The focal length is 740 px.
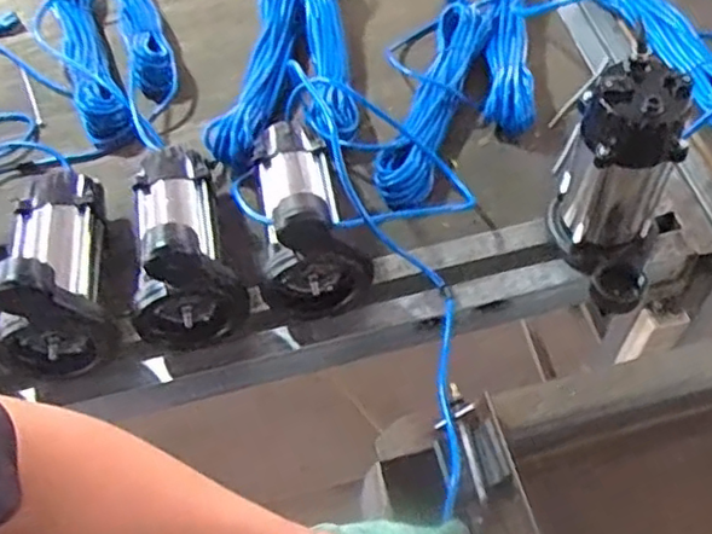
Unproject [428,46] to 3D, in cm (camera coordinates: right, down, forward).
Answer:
(10.9, -33.2, 111.1)

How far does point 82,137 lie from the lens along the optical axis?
3.450ft

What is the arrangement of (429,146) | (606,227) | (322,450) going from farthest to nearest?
(322,450)
(429,146)
(606,227)

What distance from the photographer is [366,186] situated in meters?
0.967

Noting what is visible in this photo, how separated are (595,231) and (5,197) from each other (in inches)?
30.17

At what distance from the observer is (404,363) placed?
1626mm

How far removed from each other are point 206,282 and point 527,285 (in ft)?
1.197

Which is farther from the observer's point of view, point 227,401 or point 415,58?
point 227,401

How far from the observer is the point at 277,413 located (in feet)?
5.510

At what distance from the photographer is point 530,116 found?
0.960 meters

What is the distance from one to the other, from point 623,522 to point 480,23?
678 millimetres

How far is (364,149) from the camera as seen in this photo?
0.944 m

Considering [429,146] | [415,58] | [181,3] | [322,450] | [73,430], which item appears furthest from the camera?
[322,450]

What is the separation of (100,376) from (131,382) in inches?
1.30

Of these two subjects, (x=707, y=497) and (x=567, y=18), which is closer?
(x=707, y=497)

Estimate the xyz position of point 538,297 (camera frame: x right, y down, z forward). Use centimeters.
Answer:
(21.2, 3.6, 85.7)

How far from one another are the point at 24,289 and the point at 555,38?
2.641 feet

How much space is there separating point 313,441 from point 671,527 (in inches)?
37.45

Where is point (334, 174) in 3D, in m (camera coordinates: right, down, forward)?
(-0.027, -0.117, 0.938)

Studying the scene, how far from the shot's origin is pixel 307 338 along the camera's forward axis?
2.783 ft

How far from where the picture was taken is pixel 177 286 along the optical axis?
76.6 centimetres

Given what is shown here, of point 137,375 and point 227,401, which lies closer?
point 137,375

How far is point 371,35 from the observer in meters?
1.135
